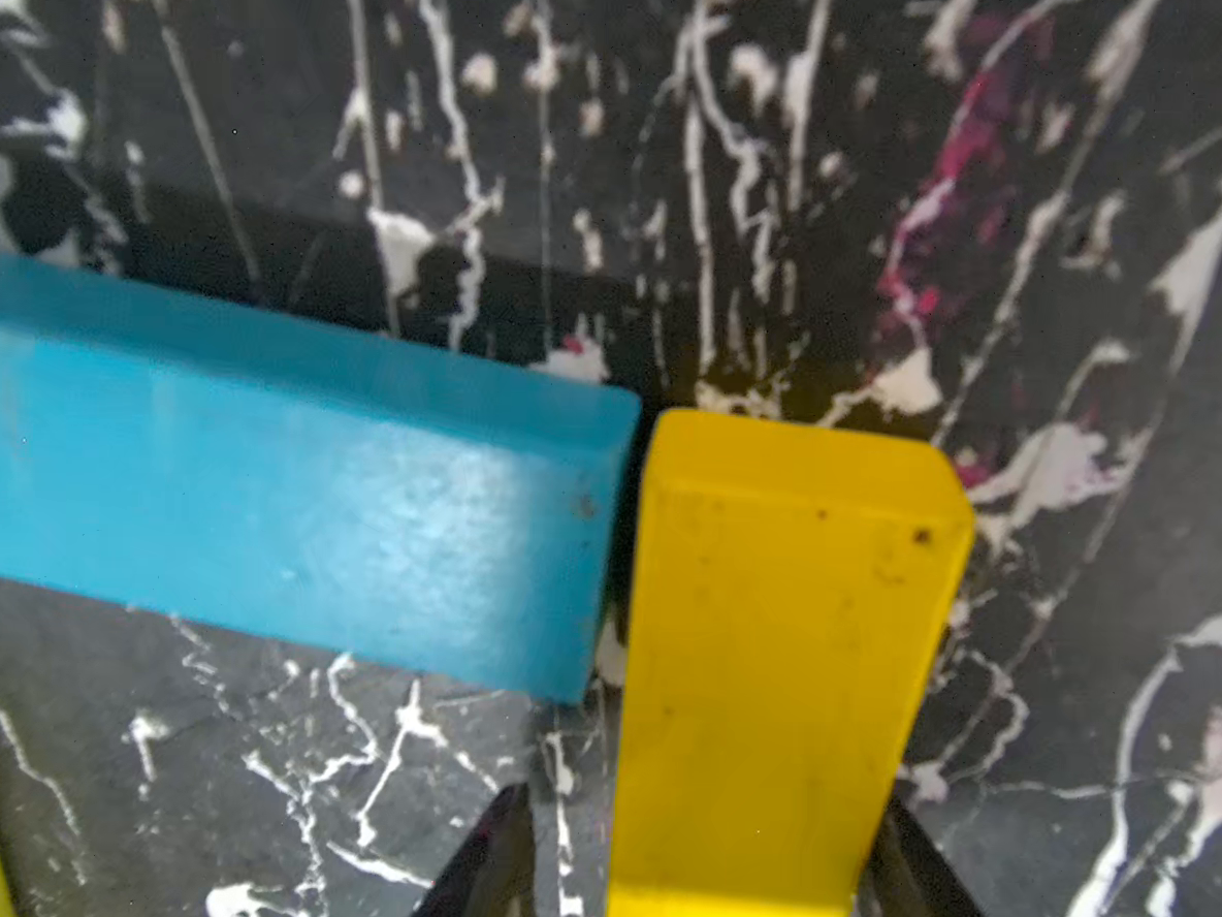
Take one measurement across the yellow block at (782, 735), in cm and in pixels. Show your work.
Physical size ≈ 2.9 cm
Edges: (620, 720), (905, 748)
Apparent size = √((905 − 620)² + (748 − 720)²) = 286 px
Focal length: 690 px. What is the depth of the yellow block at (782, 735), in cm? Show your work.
Distance from the camera = focal length × physical size / apparent size = 690 × 2.9 / 286 = 7.0 cm
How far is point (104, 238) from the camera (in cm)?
7.2
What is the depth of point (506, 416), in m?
0.063
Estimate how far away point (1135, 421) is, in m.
0.070
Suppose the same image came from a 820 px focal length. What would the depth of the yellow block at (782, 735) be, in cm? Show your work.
Distance from the camera = focal length × physical size / apparent size = 820 × 2.9 / 286 = 8.3 cm
